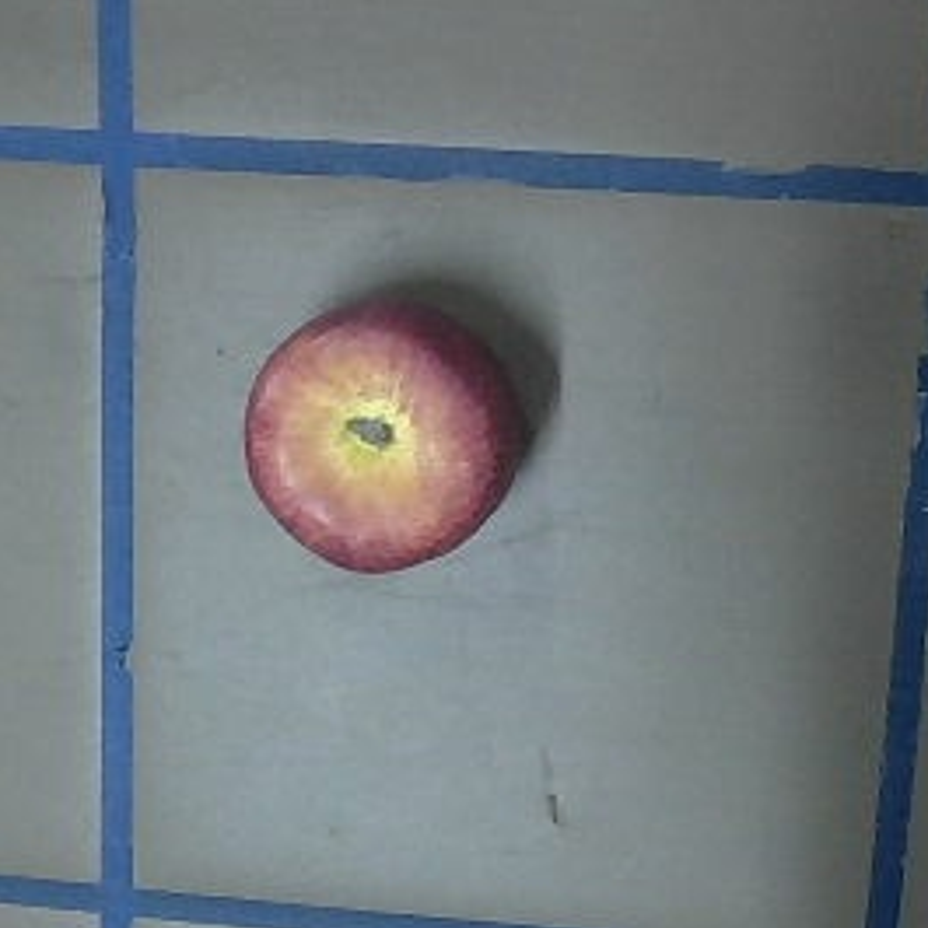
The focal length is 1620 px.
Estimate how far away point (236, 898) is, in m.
0.451
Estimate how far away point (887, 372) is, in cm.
41.6
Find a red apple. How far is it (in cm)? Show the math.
Position in the image: (383, 414)
Edge pixels: (287, 528), (477, 338)
Size in pixels = √((477 - 287)² + (528 - 338)²) = 269 px
Real size ≈ 6.5 cm
Depth = focal length × real size / size in pixels = 1620 × 6.5 / 269 = 39.1 cm
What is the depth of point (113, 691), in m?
0.434
